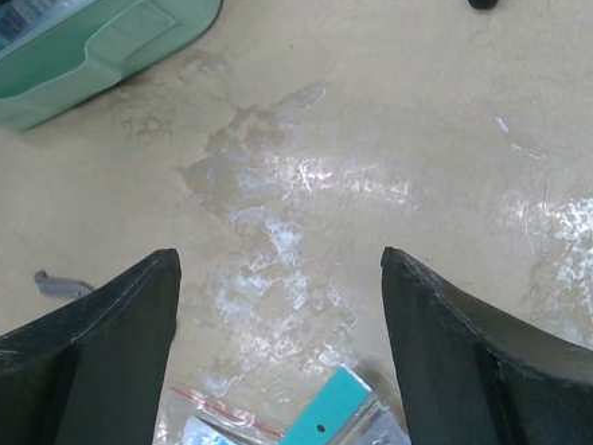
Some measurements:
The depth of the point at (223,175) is 35 centimeters.
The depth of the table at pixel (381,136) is 30 centimeters.
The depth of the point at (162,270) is 13 centimeters.
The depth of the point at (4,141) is 46 centimeters.
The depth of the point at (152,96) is 38 centimeters.
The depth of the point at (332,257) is 30 centimeters.
